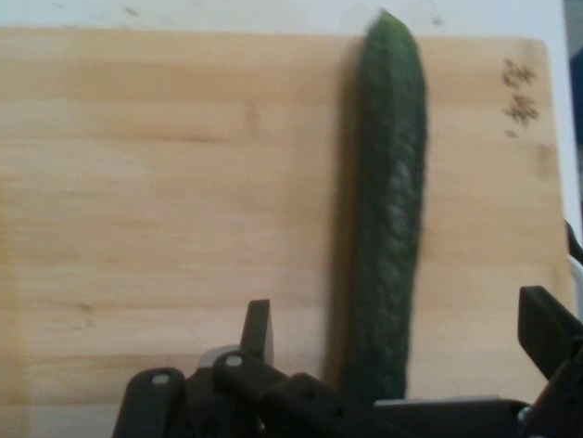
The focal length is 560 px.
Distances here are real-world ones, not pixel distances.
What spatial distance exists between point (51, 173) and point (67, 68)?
62mm

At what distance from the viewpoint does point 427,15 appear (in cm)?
37.1

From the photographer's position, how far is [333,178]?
31.7 cm

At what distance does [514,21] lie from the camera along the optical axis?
0.374m

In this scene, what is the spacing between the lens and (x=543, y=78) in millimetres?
340

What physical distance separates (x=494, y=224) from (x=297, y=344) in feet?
0.427

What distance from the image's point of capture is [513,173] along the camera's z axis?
32.6 centimetres

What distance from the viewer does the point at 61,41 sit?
0.322m

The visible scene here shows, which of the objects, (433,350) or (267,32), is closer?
(433,350)

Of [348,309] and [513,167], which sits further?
[513,167]

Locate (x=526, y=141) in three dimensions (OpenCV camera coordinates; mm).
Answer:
(137, -45, 330)

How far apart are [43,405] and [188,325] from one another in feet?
0.265

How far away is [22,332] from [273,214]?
0.143m

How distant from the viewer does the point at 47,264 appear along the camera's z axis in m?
0.297

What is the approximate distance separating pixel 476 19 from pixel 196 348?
27.4 centimetres

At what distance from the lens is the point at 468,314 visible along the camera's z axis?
308 mm

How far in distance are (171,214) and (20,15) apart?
0.544ft

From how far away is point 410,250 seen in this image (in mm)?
277

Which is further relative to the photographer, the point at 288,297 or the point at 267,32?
the point at 267,32

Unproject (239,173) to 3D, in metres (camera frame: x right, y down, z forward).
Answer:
(-0.029, -0.026, 0.314)

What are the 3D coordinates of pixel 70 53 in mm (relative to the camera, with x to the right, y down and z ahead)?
(-126, -94, 322)
